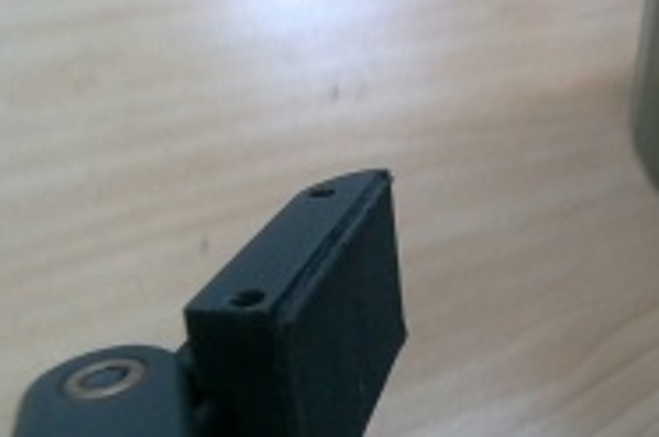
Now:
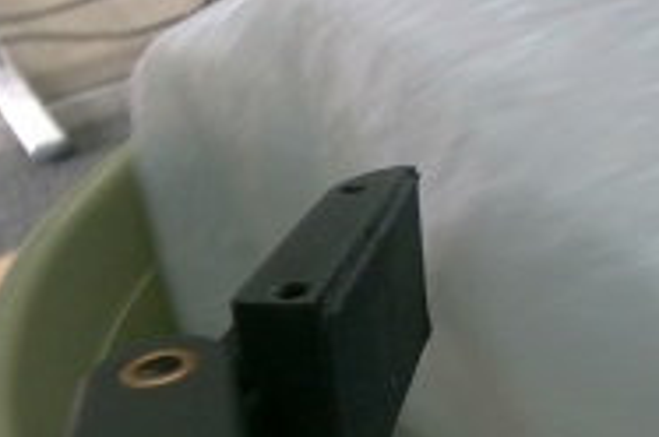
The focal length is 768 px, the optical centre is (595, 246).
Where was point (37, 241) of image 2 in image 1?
out of view
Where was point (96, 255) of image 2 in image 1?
out of view
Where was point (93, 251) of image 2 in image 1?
out of view
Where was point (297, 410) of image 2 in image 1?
on the gripper
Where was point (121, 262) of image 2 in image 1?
out of view
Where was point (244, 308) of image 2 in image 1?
on the gripper
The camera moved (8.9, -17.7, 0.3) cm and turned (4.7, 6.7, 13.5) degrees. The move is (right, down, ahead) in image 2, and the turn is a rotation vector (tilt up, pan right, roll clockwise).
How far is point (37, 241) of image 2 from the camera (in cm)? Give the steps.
In image 1: out of view, so can't triangulate
Depth by eye: about 17.3 cm
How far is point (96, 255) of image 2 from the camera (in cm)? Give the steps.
In image 1: out of view, so can't triangulate
Depth by eye: about 18.4 cm
